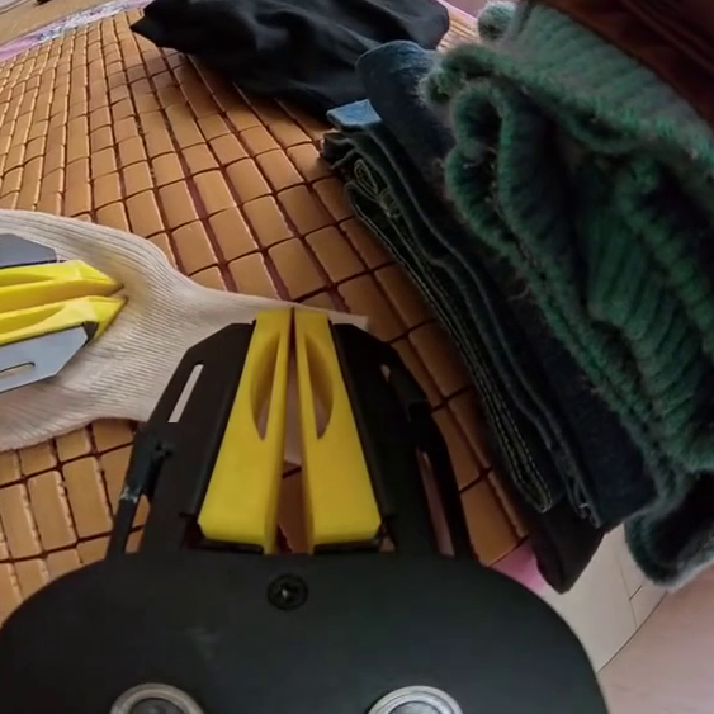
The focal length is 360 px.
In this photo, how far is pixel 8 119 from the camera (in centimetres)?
25.6

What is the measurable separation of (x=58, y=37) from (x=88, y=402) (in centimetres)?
82.4

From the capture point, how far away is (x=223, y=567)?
0.05 m

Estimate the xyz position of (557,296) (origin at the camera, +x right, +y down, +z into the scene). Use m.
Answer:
(0.079, -0.021, 0.129)

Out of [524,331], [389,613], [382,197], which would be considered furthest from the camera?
[382,197]

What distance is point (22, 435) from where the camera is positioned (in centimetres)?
16.0

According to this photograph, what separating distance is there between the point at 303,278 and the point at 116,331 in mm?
132

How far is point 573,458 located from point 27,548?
31.0 cm

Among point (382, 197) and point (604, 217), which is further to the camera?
point (382, 197)

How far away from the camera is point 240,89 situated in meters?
0.31

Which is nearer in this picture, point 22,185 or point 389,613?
point 389,613

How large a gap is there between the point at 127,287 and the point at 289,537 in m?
0.19

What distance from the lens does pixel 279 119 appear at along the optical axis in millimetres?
296

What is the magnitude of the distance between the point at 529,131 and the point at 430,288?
0.359 feet

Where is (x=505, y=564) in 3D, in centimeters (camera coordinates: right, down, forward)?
(9.4, 12.7, 19.4)

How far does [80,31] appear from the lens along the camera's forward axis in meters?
0.37

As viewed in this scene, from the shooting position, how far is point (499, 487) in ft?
0.68

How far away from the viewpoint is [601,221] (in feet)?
0.39

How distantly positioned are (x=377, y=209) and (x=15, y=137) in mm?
460

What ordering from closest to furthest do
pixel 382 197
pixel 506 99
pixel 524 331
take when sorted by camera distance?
1. pixel 506 99
2. pixel 524 331
3. pixel 382 197

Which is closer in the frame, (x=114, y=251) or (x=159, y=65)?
(x=114, y=251)

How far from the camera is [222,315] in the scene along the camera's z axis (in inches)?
8.30

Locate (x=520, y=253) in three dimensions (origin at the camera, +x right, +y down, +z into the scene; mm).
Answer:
(65, -38, 130)
